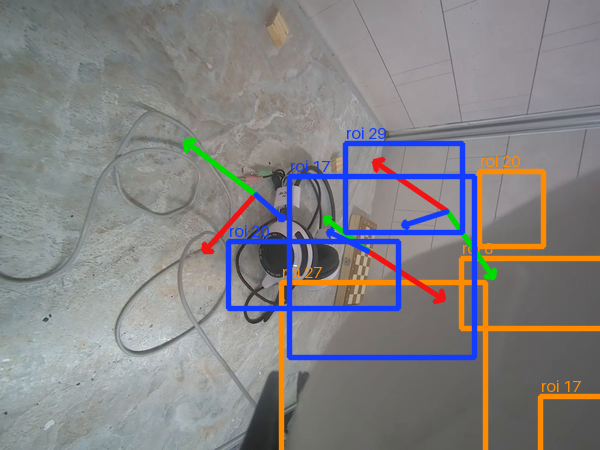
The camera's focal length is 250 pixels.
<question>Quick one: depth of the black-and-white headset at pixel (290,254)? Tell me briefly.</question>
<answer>Depth: 37.6 centimetres.</answer>
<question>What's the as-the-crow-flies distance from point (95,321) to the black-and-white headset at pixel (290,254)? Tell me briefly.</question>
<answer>Close to 24.3 centimetres.</answer>
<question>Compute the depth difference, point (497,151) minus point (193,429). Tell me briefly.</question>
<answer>Roughly 34.3 centimetres.</answer>
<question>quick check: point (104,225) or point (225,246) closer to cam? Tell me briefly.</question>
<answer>Closer: point (104,225)</answer>
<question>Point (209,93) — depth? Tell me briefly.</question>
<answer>33.6 centimetres or so.</answer>
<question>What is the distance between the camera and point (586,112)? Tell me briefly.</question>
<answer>About 60.5 centimetres.</answer>
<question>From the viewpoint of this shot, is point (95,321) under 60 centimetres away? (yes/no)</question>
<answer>yes</answer>
